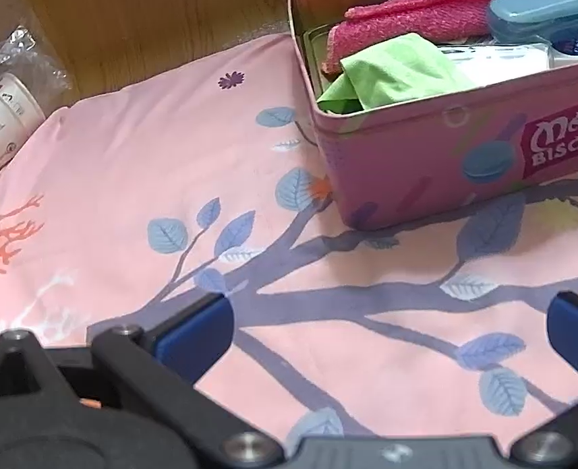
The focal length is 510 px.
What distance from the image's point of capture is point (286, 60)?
441 mm

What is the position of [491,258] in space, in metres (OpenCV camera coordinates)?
(0.097, 0.013, 0.232)

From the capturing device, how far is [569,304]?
105mm

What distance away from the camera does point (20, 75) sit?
0.47 meters

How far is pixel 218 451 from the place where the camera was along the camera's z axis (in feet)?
0.21

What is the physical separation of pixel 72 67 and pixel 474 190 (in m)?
0.47

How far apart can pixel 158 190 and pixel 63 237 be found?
0.280 ft

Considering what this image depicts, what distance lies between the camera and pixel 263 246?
0.948 feet

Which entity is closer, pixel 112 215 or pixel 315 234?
pixel 315 234

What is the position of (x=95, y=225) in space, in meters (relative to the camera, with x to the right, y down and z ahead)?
(-0.144, -0.003, 0.355)

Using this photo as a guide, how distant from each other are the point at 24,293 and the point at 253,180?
0.19 m

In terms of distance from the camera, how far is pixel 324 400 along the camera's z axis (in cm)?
20.8

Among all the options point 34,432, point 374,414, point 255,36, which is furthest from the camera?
point 255,36

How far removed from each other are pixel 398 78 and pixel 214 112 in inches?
7.20

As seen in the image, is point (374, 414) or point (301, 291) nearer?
point (374, 414)

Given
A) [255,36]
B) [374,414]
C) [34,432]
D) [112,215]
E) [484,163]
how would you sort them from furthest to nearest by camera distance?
[255,36]
[112,215]
[484,163]
[374,414]
[34,432]

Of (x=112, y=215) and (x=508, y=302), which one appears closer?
(x=508, y=302)

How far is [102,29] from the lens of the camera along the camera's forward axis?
0.50 metres

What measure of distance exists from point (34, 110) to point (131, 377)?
0.50 metres

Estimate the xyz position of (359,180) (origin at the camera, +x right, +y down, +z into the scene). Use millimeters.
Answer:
(34, -26, 245)

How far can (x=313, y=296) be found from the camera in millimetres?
252

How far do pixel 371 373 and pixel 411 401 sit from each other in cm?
2.3

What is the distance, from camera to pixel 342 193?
0.829 feet
